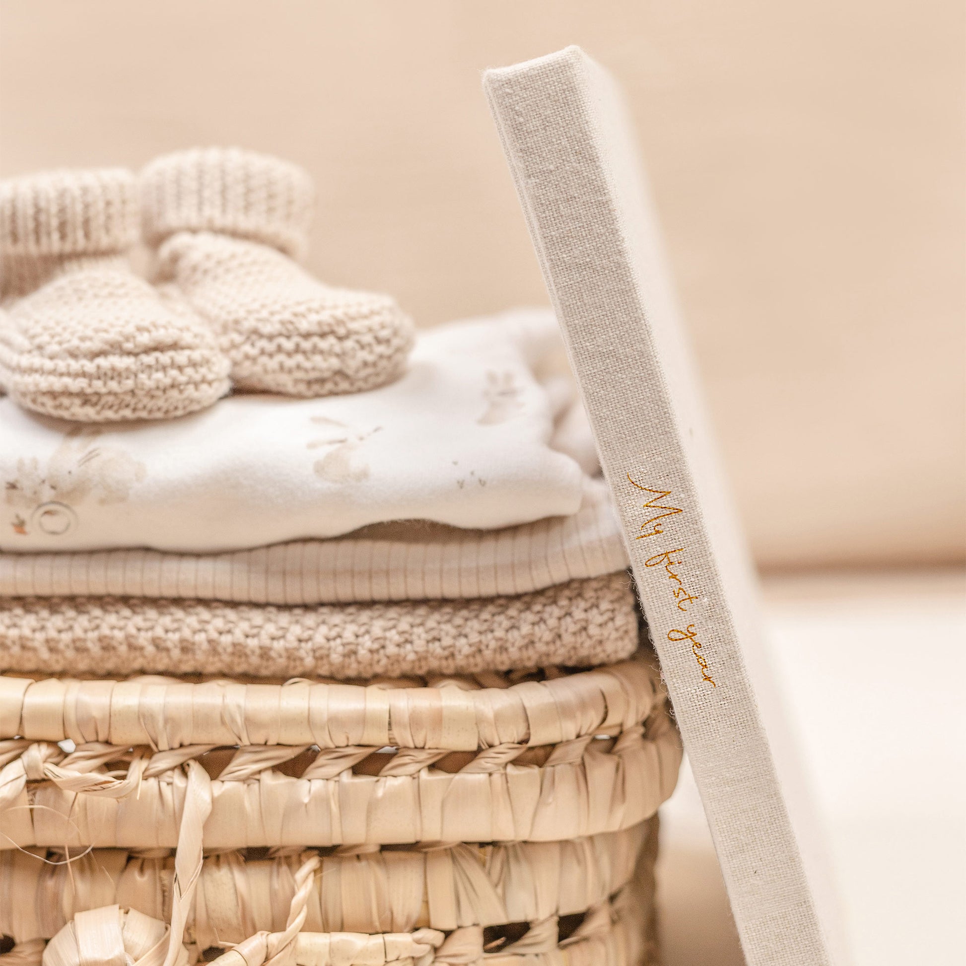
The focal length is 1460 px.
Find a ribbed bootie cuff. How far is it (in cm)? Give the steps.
Position in the image: (228, 196)
Endpoints: (143, 188), (311, 206)
Apparent size = sqrt((311 - 143)^2 + (206 - 188)^2) = 169 px
True size: about 5.3 cm
Depth = focal length * true size / apparent size = 1460 * 5.3 / 169 = 45.8 cm
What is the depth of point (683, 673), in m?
0.34
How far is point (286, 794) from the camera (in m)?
0.36
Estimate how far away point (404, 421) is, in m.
0.40
